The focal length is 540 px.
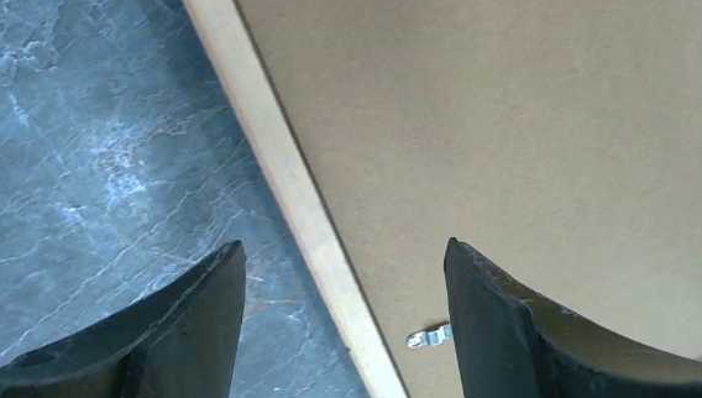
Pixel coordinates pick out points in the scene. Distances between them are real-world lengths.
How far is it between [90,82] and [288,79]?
0.231ft

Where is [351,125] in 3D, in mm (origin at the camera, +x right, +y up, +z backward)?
(0, 29, -210)

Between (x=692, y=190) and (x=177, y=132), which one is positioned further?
(x=692, y=190)

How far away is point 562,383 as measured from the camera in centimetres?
6.9

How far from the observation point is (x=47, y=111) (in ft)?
0.622

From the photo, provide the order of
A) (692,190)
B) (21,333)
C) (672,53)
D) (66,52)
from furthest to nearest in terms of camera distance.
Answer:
1. (692,190)
2. (672,53)
3. (21,333)
4. (66,52)

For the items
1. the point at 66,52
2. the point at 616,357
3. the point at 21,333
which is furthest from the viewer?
the point at 21,333

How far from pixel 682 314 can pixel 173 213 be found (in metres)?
0.274

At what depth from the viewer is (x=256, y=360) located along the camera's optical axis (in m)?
0.244

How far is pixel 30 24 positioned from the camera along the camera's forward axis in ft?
0.589

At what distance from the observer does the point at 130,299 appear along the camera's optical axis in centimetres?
21.9

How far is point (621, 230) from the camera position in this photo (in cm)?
26.4

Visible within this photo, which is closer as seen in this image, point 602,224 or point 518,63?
point 518,63

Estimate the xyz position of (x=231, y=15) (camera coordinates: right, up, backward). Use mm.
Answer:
(-40, 61, -177)

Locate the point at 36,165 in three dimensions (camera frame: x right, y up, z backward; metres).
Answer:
(-0.115, 0.012, -0.194)

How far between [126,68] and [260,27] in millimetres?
50

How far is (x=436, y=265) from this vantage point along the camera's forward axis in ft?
0.791

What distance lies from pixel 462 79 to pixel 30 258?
182mm

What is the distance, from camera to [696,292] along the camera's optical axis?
29.2cm

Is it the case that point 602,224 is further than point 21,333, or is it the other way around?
point 602,224

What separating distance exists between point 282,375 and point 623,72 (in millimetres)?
207

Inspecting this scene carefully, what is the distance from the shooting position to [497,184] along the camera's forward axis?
9.29 inches

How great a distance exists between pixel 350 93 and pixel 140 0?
0.268ft
